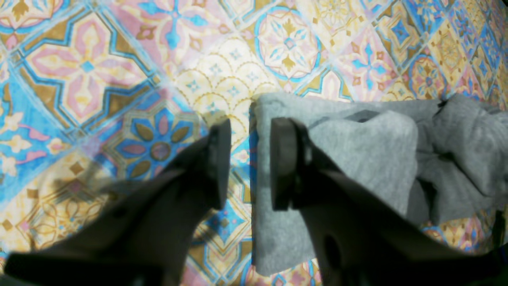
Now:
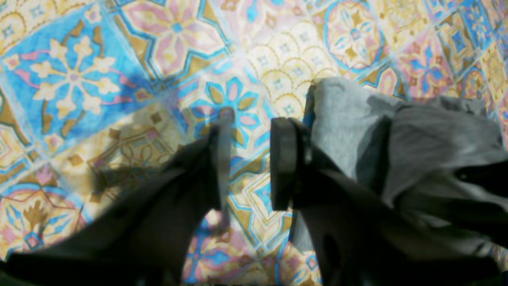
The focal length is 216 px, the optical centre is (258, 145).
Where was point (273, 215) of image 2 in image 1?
[229, 243]
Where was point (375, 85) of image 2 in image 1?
[319, 91]
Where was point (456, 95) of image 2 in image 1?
[403, 87]
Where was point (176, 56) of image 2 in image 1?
[91, 97]
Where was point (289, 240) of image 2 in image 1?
[252, 263]
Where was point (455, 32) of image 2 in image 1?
[396, 23]
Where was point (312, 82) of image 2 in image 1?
[251, 99]
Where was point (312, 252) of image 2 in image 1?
[279, 272]
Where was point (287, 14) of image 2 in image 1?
[213, 34]
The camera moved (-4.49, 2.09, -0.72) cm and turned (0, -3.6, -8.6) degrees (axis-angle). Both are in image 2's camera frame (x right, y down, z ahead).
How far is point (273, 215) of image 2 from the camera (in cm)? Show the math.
Same point in image 1: (229, 243)
Lens distortion: small
Corrected for the turn = (229, 243) rotated by (0, 3.6, 8.6) degrees = (229, 238)
Disparity in x = 229 - 273 = -44 px
Pixels from centre = 229 - 258 = -29 px
Depth = (focal length * move right - pixels from centre * move ahead) / disparity = (216 * (-4.49) - (-29) * (-0.72)) / (-44) = (-969.84 - 20.88) / (-44) = -990.72 / (-44) = 22.5 cm
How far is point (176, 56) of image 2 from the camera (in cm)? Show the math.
Same point in image 1: (91, 97)
Lens distortion: small
Corrected for the turn = (91, 97) rotated by (0, 3.6, 8.6) degrees = (120, 77)
Disparity in x = 120 - 176 = -56 px
Pixels from centre = 120 - 258 = -138 px
Depth = (focal length * move right - pixels from centre * move ahead) / disparity = (216 * (-4.49) - (-138) * (-0.72)) / (-56) = (-969.84 - 99.36) / (-56) = -1069.2 / (-56) = 19.1 cm
